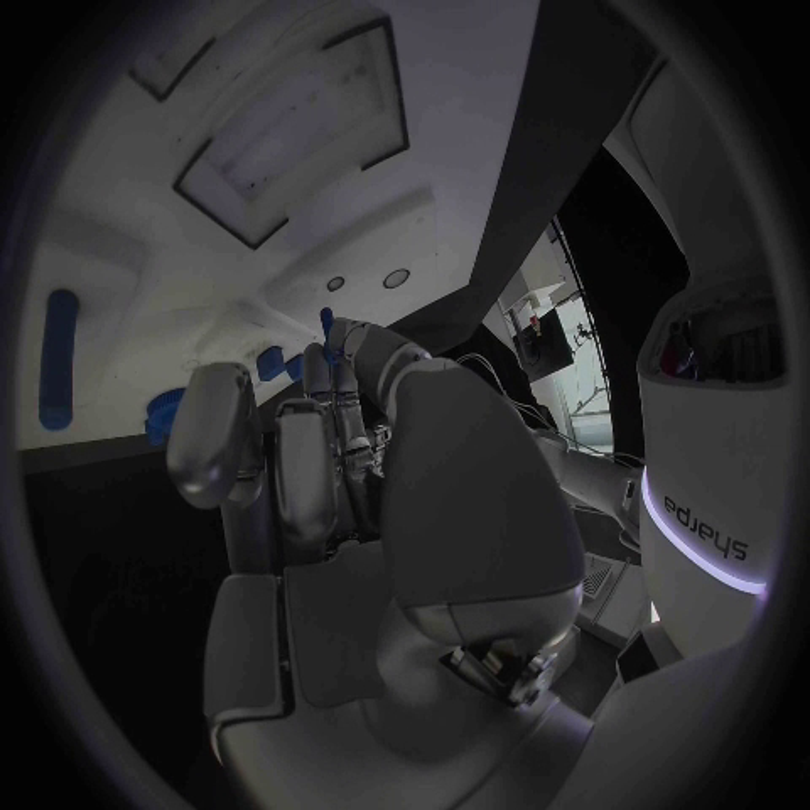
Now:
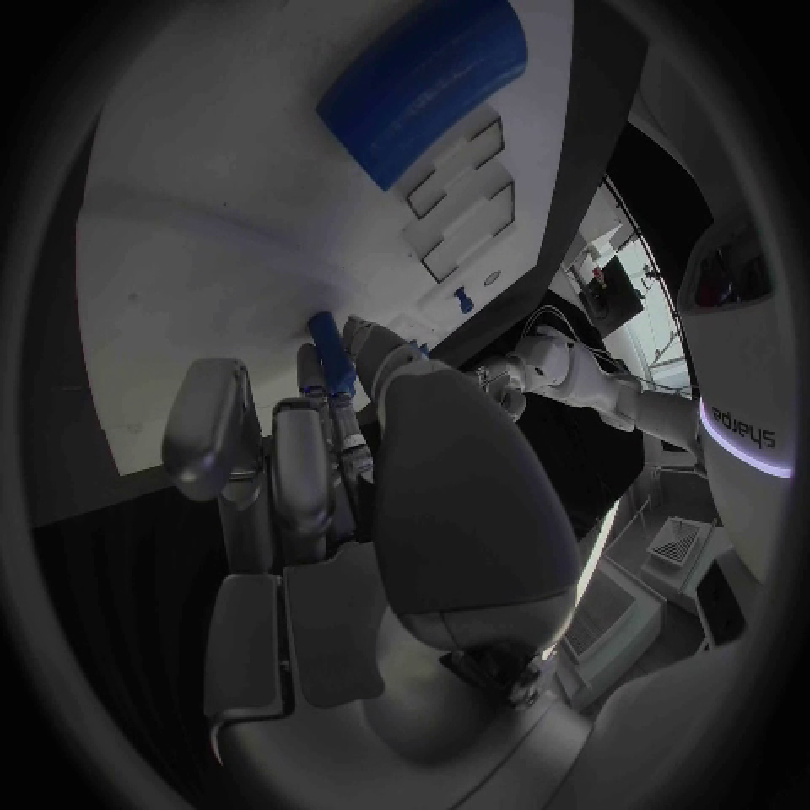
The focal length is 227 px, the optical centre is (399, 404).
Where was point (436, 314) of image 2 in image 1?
[307, 315]
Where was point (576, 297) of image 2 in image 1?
[509, 339]
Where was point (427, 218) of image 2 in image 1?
[185, 100]
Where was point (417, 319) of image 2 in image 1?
[273, 317]
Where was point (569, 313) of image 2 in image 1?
[501, 353]
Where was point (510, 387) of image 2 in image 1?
hidden
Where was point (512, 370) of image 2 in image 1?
hidden
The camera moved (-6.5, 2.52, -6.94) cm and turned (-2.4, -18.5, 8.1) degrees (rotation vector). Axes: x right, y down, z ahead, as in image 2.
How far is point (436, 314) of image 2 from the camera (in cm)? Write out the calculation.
Match in image 1: (307, 315)
Lens distortion: too large to triangulate
Depth by eye: about 24.4 cm
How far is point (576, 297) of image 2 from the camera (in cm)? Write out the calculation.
Match in image 1: (509, 339)
Lens distortion: too large to triangulate
Depth by eye: about 129.5 cm
